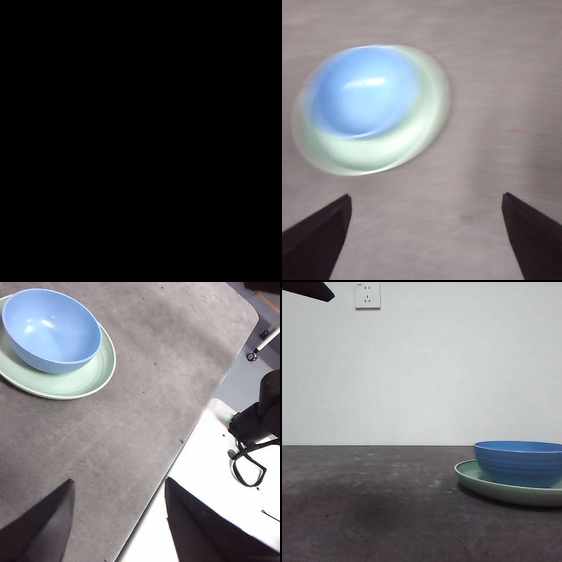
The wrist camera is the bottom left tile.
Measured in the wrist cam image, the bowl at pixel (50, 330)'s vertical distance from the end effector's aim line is 6.1 centimeters up.
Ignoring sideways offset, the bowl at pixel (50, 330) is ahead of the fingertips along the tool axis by 34.1 centimeters.
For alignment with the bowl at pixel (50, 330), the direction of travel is left.
